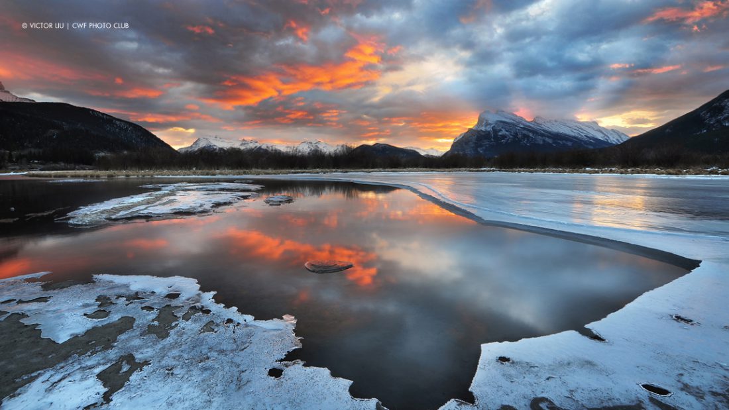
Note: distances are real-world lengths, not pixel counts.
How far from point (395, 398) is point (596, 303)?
10.9ft

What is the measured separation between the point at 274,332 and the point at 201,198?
1583 cm

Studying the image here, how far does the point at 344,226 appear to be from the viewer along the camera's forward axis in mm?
10031

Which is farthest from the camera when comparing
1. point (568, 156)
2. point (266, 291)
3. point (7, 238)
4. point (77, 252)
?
point (568, 156)

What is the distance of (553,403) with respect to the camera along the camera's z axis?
2.44 m

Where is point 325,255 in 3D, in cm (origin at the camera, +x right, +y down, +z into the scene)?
(-84, 107, 681)

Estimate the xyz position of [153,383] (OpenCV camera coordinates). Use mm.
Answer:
(-1756, 1489, 2658)

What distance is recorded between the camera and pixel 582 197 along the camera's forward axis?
52.6ft

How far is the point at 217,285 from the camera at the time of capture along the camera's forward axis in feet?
16.4

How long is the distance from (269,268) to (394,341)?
3.22 metres

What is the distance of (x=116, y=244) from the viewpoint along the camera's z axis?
7.61 metres

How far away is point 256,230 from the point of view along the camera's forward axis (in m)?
9.31

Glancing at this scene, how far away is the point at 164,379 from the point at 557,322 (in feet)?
13.5

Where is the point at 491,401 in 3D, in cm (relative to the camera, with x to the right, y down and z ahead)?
(99, 153, 249)

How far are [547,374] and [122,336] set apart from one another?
13.8 ft

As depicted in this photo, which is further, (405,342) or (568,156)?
(568,156)

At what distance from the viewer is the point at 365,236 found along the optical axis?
861cm

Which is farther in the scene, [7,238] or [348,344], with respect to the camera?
[7,238]

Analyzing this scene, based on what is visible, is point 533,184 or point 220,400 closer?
point 220,400

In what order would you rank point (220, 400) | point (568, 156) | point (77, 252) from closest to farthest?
point (220, 400), point (77, 252), point (568, 156)

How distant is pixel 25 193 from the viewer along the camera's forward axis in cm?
2245

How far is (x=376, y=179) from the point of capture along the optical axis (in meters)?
39.5

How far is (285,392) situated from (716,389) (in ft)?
11.2
